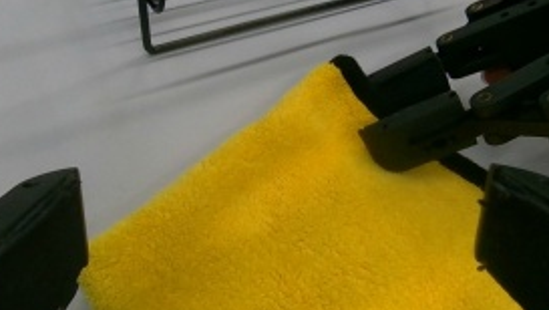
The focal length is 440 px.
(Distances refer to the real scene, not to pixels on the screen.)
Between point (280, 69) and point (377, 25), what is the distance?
7.7 cm

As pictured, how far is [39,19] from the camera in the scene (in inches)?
8.94

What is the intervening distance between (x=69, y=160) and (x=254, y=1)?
0.491ft

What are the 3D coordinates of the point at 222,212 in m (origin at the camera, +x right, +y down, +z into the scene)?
(-0.020, 0.021, 0.159)

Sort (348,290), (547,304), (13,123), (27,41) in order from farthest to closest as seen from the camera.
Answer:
(27,41) > (13,123) > (348,290) > (547,304)

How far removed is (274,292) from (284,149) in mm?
56

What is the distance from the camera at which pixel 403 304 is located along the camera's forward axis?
15.8cm

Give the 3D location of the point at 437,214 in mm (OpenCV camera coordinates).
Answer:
(65, 24, 183)

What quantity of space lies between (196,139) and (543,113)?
13.5 cm

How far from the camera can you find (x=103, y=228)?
0.542 ft

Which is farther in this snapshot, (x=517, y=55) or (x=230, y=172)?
(x=517, y=55)

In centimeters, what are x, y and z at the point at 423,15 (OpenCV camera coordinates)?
(9.4, -8.9, 28.7)

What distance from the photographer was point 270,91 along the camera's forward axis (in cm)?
22.5

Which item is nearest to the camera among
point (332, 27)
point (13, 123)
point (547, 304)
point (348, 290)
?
point (547, 304)

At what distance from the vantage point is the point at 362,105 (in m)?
0.201

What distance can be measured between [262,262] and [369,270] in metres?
0.039

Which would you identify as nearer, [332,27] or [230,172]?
[230,172]

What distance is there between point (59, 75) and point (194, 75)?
66 mm

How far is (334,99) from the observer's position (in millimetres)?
195

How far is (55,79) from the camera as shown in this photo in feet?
0.671

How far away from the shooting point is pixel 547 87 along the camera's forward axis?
0.538ft

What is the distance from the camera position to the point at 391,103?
204mm

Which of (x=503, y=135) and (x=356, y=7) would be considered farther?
(x=356, y=7)
